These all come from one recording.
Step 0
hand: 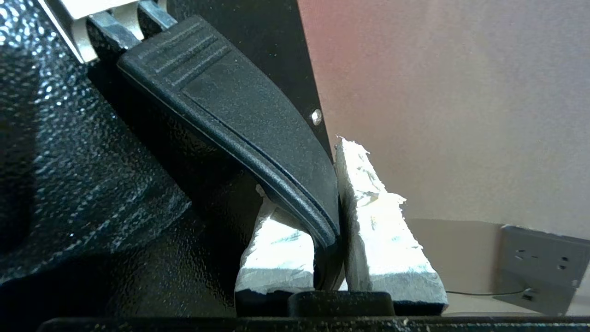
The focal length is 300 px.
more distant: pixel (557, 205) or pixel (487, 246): pixel (487, 246)
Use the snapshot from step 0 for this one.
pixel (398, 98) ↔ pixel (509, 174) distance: 16.6 cm
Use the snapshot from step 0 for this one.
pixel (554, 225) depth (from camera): 37.5 cm
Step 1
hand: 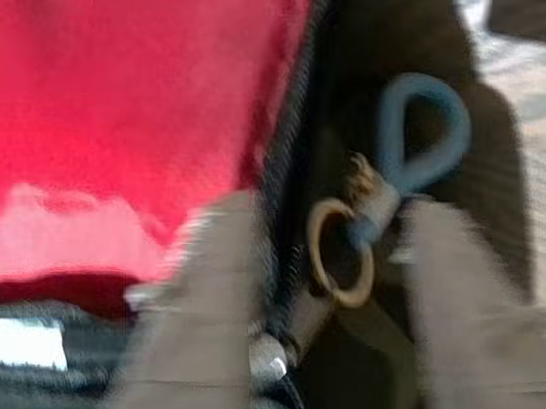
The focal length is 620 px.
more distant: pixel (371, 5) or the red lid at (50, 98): pixel (371, 5)
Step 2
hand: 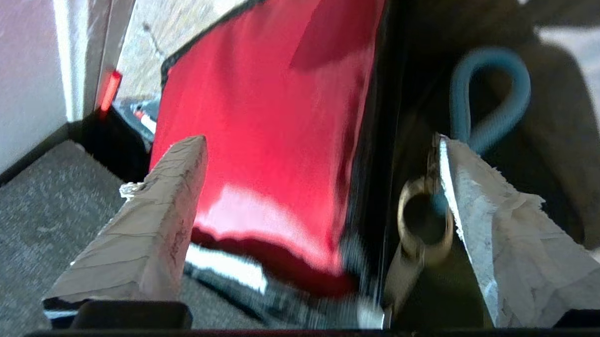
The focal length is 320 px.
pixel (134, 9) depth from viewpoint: 33.5 cm
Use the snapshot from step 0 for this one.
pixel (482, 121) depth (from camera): 34.0 cm
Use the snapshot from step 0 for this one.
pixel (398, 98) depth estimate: 37.3 cm
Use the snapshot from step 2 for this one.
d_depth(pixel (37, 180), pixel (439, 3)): 34.0 cm
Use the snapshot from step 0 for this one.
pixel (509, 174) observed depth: 36.3 cm
